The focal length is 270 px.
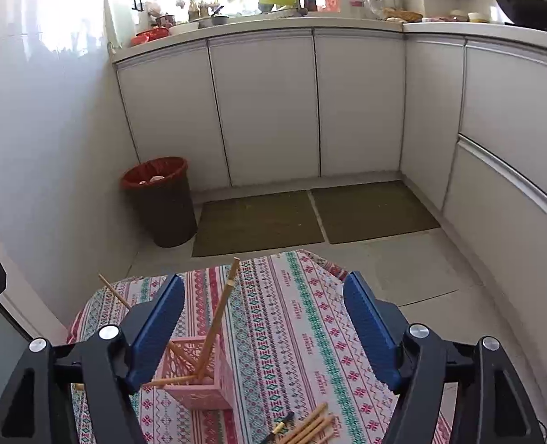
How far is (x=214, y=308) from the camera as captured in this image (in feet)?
1.526

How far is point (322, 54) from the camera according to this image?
2.922 ft

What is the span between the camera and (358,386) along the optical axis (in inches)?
12.88

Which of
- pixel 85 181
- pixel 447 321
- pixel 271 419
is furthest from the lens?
pixel 85 181

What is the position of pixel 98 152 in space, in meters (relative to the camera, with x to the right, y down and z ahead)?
(-0.608, -0.235, 0.773)

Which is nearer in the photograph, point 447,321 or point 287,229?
point 447,321

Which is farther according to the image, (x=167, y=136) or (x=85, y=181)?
(x=167, y=136)

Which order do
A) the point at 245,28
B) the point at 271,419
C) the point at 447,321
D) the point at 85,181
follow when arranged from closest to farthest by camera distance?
the point at 271,419 < the point at 447,321 < the point at 85,181 < the point at 245,28

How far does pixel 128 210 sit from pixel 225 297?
0.879 meters

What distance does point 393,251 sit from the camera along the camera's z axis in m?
0.911

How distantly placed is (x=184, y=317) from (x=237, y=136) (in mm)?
816

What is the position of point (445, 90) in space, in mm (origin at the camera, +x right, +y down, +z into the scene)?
(601, -443, 710)

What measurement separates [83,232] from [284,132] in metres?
0.849

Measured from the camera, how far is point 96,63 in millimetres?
700

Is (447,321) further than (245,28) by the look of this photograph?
No

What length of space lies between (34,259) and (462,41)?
1328 millimetres

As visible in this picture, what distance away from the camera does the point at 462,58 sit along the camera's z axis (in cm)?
56.9

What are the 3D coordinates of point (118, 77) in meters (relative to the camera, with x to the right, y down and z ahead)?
(-0.635, -0.590, 0.860)

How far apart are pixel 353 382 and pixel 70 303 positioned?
28.20 inches

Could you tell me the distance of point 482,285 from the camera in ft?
2.310

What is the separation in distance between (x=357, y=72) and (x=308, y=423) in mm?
1125

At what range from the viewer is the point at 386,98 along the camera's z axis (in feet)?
3.282

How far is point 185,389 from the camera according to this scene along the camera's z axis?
0.834 ft
